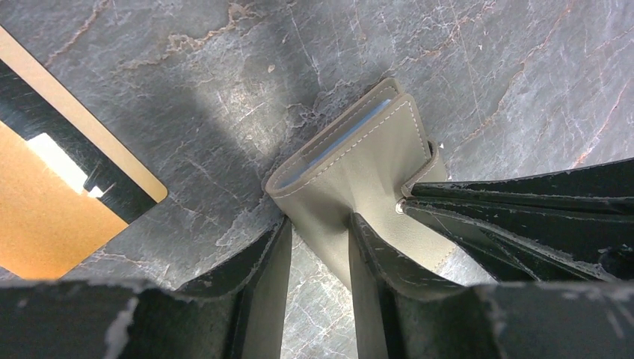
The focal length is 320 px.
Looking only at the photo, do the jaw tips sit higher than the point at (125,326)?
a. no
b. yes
b
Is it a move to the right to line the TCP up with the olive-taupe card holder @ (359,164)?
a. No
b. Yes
b
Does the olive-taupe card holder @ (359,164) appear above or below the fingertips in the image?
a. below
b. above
b
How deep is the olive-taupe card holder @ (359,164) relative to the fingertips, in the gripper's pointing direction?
1.0 centimeters.
